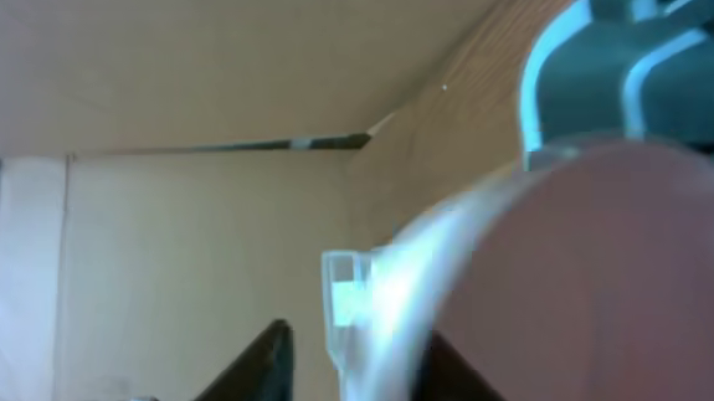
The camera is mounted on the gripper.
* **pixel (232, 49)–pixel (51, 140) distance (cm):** 47.5
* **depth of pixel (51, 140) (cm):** 64.7
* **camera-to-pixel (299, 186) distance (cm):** 113.4
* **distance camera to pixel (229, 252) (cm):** 106.3
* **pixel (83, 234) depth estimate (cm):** 98.8
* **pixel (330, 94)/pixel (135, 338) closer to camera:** pixel (330, 94)
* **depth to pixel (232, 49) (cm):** 37.5
